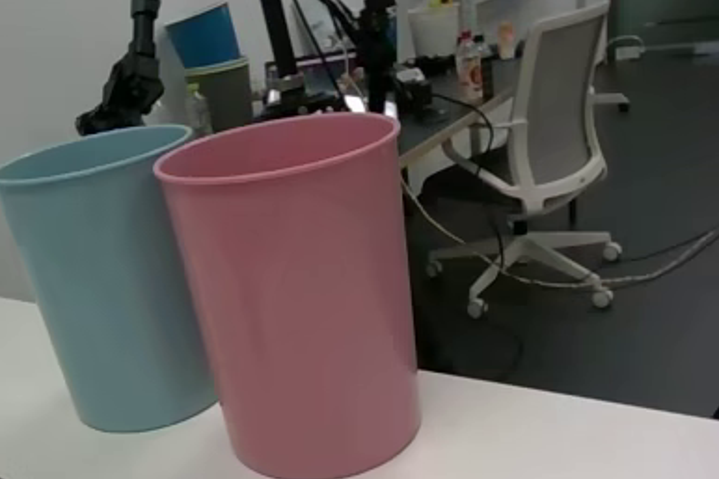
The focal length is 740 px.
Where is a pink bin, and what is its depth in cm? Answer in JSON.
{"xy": [297, 265], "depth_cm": 43.6}
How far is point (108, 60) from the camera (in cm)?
203.8
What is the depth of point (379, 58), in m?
1.08
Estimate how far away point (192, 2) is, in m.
2.27
